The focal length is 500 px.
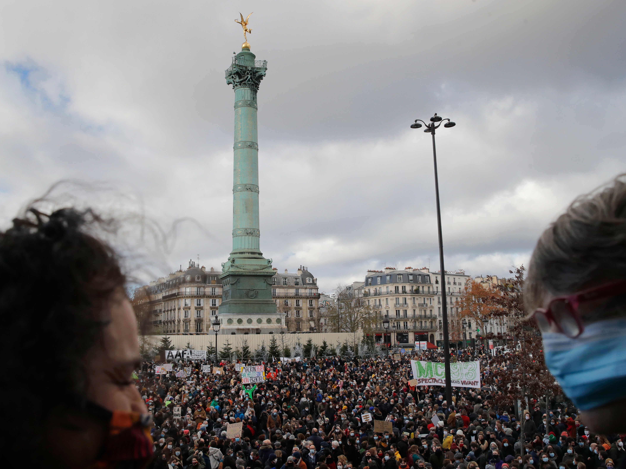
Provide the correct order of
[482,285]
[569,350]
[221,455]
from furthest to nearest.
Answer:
1. [482,285]
2. [221,455]
3. [569,350]

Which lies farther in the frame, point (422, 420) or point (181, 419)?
point (422, 420)

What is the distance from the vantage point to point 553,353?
1.36 m

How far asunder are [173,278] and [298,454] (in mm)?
8326

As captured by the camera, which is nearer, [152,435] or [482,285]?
[152,435]

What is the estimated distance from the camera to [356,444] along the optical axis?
11.7 m

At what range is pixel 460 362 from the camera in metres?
21.9

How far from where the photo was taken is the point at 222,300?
47.0 meters

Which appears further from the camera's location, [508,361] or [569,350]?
[508,361]

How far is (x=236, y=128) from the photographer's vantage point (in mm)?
46932

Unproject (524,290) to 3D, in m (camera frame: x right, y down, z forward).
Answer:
(0.62, 0.17, 1.48)

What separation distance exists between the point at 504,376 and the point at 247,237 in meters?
32.7

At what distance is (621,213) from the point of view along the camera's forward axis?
1.22m

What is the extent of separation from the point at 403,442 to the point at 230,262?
3555 centimetres

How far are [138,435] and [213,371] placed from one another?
27.4 metres

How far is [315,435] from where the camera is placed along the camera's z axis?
1135 cm

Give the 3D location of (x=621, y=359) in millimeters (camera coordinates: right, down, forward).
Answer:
(730, 296, 1199)

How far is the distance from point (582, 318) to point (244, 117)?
4740 centimetres

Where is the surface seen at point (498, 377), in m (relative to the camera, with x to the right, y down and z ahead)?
(7.34, 5.70, 20.03)

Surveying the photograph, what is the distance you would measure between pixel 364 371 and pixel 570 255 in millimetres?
29296

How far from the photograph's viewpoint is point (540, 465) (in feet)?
27.4

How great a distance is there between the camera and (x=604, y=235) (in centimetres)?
121

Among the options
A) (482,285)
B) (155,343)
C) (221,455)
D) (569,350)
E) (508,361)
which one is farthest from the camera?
(482,285)
